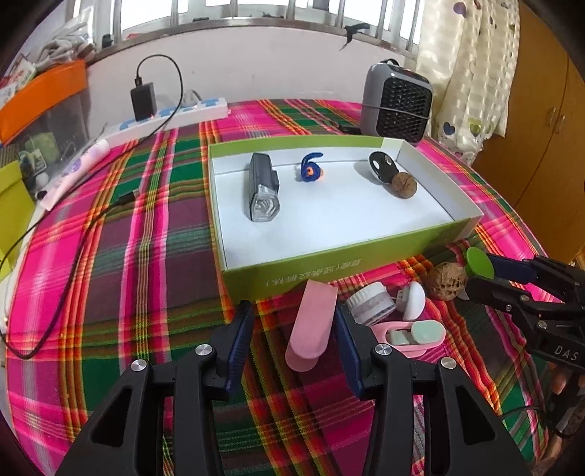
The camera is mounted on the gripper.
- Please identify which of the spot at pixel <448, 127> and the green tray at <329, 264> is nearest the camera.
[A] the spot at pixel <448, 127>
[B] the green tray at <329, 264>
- B
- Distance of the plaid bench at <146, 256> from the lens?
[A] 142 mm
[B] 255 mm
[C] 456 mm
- A
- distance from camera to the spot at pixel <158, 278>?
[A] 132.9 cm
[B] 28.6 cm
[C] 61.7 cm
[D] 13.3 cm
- D
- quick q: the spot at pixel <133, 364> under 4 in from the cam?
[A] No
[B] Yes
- B
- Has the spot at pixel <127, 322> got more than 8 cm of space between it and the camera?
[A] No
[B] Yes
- B
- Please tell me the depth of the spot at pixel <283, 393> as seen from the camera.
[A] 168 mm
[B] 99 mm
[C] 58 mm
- B
